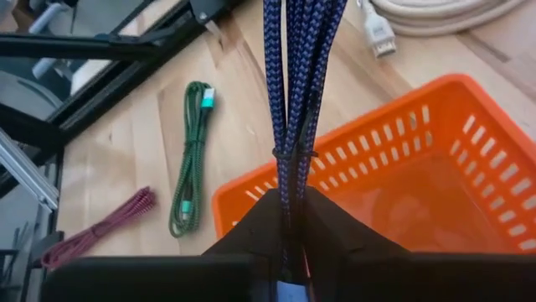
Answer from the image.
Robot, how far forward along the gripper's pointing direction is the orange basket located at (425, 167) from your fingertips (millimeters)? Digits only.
60
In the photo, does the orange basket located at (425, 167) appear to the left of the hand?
no
